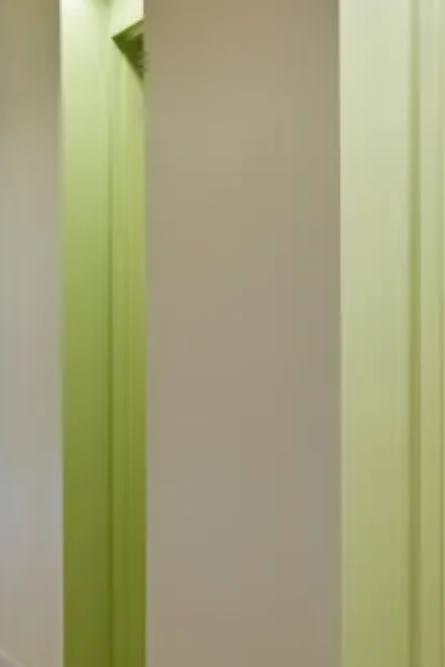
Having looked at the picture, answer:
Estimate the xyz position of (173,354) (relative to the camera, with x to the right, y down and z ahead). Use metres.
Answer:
(-0.15, 0.06, 6.37)

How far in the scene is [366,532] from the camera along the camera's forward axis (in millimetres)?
4812

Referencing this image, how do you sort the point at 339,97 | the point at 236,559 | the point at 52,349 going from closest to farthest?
the point at 339,97 < the point at 236,559 < the point at 52,349

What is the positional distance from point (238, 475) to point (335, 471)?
854 mm

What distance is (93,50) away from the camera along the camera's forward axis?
313 inches

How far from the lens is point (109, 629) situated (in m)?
7.91

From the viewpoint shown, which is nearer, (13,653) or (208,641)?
(208,641)

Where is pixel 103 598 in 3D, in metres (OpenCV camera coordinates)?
(-0.44, 0.99, 7.90)

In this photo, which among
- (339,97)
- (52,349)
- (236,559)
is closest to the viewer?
(339,97)

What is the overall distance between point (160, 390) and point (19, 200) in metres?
2.53

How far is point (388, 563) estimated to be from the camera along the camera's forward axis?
4.82m

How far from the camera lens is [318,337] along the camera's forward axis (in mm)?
4983

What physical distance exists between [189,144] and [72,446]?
2.02 meters

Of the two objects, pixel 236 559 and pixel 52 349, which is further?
pixel 52 349

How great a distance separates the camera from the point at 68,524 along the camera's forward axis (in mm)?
7873

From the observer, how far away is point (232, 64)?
226 inches

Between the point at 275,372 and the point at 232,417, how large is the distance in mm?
433

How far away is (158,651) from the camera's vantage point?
6.51 m

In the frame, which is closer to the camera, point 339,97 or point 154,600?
point 339,97

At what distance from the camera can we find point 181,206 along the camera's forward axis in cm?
626

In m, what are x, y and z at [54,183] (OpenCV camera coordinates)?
(-0.65, -0.58, 8.15)

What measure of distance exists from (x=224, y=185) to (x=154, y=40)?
0.95 metres

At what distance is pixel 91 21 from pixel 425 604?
3759 mm
